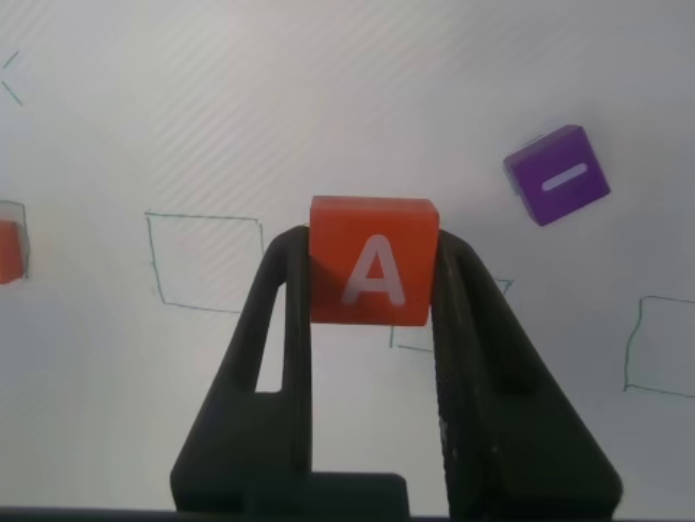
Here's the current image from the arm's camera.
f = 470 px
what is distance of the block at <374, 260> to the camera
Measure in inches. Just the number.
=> 4.4
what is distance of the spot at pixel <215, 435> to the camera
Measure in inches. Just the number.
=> 2.7
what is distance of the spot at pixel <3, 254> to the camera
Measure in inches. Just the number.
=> 8.8
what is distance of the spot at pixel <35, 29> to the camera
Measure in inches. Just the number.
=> 8.0
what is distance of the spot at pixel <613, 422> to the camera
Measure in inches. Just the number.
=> 9.4
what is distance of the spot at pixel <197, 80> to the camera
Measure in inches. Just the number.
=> 8.0
